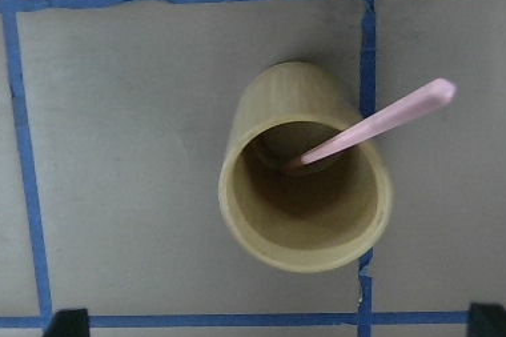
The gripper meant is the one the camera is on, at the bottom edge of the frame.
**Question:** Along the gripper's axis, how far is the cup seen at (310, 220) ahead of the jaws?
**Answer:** 18.7cm

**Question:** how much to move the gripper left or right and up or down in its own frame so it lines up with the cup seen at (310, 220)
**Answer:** right by 3.4cm and down by 2.9cm

